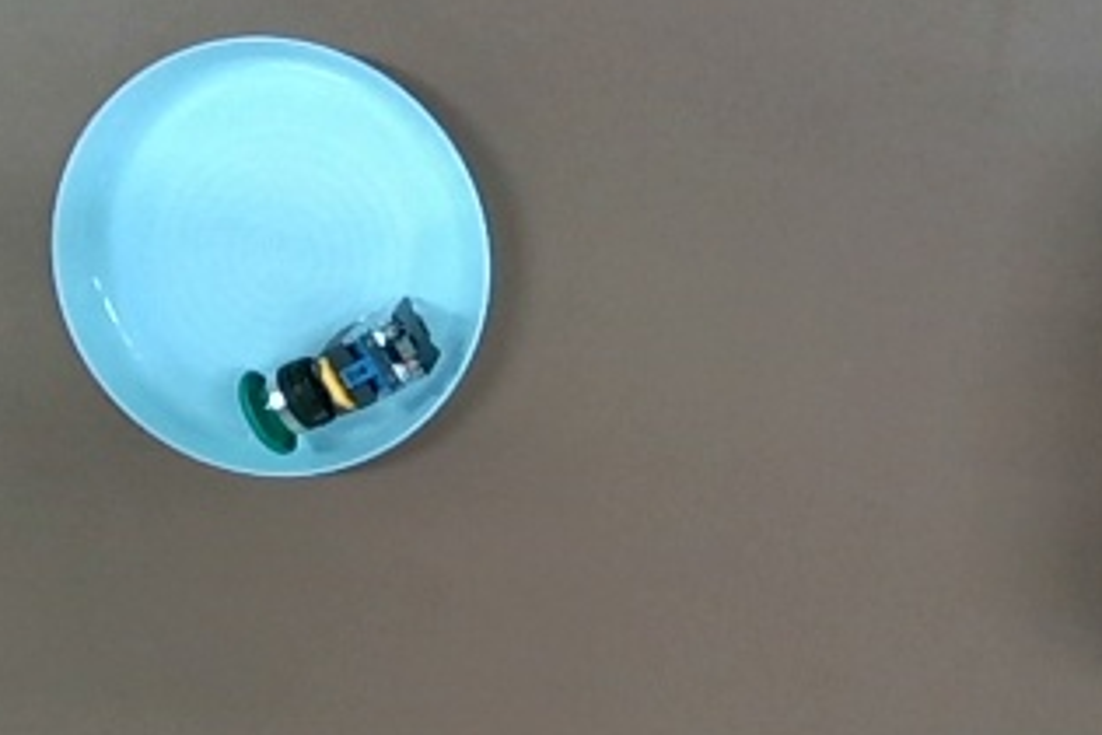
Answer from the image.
Pushing the light blue plate at (260, 190) leftward: does that bring it nearer the image centre?
No.

Would the light blue plate at (260, 190) survive a crop that discards the right half of the image?
Yes.

